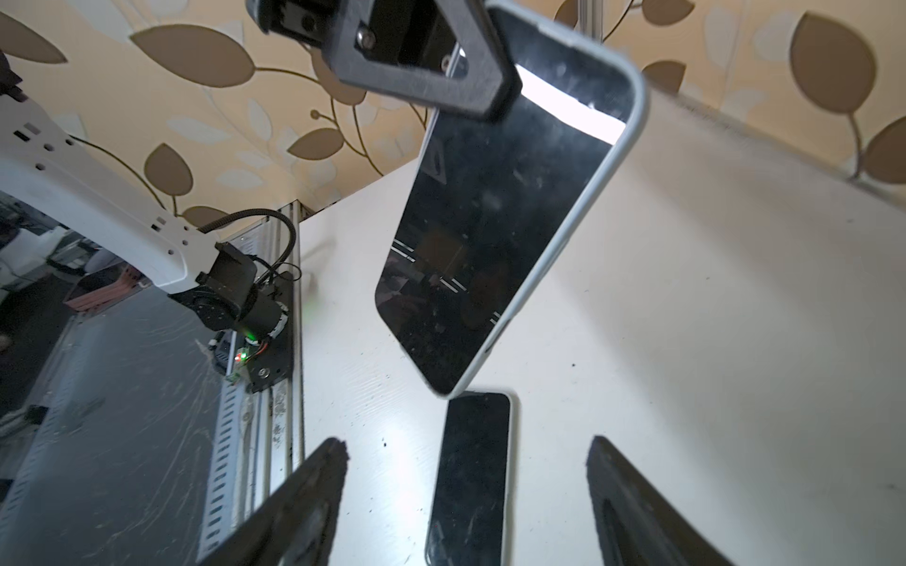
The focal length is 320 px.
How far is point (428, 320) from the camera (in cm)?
15.8
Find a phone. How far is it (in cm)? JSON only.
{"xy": [511, 178], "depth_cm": 11.6}
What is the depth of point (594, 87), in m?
0.09
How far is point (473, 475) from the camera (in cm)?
30.9
